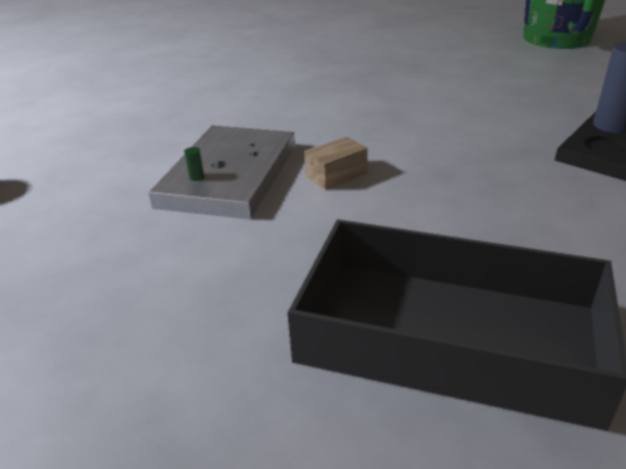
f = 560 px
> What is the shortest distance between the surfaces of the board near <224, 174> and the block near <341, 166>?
0.02m
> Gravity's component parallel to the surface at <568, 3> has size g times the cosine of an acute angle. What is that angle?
3°
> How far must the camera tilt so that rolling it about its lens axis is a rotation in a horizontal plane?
55°
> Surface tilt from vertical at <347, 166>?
0°
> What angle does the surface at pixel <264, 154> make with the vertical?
88°
